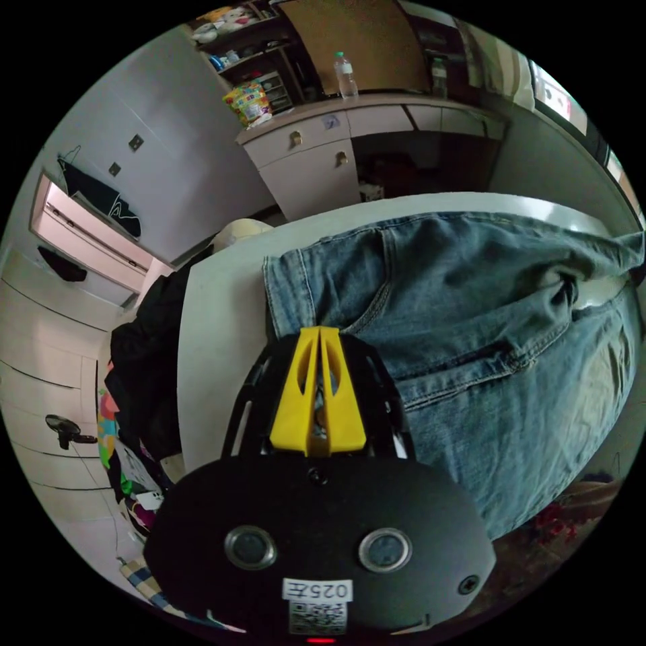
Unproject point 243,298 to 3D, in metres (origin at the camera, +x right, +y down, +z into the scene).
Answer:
(-0.105, -0.038, 0.219)

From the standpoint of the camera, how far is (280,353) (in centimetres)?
9.8

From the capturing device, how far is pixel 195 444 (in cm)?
18.1

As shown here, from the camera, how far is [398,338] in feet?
0.51

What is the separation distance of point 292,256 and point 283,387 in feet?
0.49

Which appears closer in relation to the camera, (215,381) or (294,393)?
(294,393)

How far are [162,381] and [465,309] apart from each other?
0.61m

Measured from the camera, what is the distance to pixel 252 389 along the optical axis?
7.8 centimetres

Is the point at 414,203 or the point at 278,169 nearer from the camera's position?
the point at 414,203

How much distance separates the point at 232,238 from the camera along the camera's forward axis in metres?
0.53

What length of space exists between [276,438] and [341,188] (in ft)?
3.43

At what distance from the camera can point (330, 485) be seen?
42mm

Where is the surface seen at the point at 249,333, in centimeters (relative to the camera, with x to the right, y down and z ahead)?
(-8.9, 0.5, 20.4)

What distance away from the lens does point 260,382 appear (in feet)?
0.27

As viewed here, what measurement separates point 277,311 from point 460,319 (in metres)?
0.17

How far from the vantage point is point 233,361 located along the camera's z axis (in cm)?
20.0

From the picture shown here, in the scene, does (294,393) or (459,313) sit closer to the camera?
(294,393)

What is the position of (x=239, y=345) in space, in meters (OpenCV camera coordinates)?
(-0.102, 0.019, 0.203)

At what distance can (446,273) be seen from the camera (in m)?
0.16

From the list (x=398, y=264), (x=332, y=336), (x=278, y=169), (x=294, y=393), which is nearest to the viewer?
(x=294, y=393)

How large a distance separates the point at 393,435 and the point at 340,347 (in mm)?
54

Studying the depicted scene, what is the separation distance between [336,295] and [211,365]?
174 mm

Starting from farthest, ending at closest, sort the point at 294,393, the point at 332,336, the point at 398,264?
1. the point at 398,264
2. the point at 332,336
3. the point at 294,393
